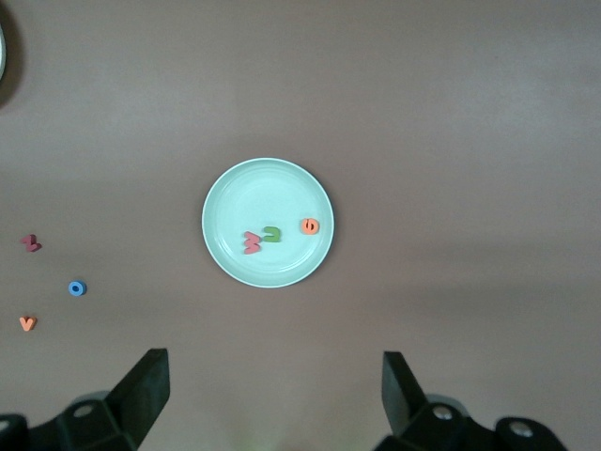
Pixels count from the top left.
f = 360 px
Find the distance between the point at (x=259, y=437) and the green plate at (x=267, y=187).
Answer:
447 mm
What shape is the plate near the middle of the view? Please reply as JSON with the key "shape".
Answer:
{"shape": "round"}
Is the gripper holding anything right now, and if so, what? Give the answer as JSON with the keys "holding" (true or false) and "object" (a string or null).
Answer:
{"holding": false, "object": null}
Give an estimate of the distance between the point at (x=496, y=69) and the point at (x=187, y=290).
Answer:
580 mm
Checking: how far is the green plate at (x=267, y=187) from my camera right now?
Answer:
554 mm
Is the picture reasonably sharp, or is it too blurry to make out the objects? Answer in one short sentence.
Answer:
The picture is reasonably sharp, and the objects are easy to make out.
